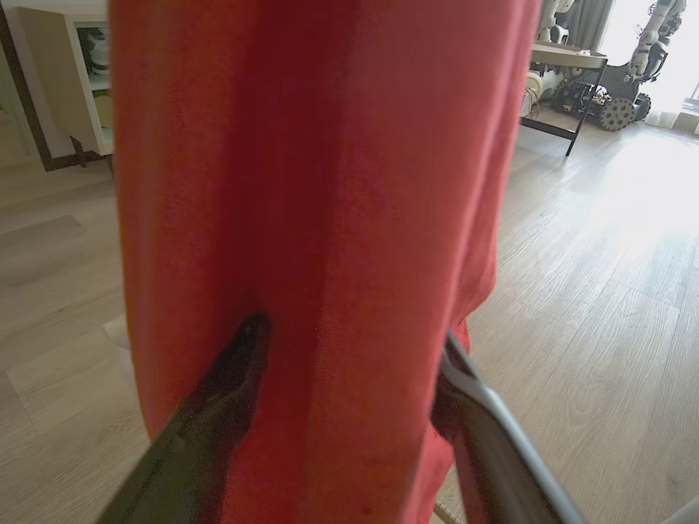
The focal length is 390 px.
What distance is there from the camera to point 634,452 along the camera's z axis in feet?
2.217

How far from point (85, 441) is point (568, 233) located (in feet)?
4.675

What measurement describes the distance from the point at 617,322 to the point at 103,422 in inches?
43.78

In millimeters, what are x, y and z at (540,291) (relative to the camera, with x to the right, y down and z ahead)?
(501, 78, 1045)

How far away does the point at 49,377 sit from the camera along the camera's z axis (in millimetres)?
684

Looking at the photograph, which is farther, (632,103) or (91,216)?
(632,103)

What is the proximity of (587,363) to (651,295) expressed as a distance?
41.2 centimetres

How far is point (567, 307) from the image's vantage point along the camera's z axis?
997 mm

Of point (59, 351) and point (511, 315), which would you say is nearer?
point (59, 351)

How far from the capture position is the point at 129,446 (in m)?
0.593

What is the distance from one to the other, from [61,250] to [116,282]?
9.39 inches

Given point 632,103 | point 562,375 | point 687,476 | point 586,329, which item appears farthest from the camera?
point 632,103

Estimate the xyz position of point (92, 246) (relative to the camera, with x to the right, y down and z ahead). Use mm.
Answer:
(-690, -42, 1029)

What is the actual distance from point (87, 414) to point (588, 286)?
1191 mm

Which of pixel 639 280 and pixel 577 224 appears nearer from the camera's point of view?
pixel 639 280

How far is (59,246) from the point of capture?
1.018m

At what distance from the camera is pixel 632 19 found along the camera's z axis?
9.226 ft

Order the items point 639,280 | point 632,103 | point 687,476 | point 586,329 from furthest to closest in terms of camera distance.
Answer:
1. point 632,103
2. point 639,280
3. point 586,329
4. point 687,476

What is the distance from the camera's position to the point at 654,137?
2.652 m

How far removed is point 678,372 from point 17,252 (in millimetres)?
1589

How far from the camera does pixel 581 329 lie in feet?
3.058

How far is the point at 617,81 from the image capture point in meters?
2.637

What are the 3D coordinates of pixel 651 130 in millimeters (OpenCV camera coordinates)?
(2193, -958, 2861)
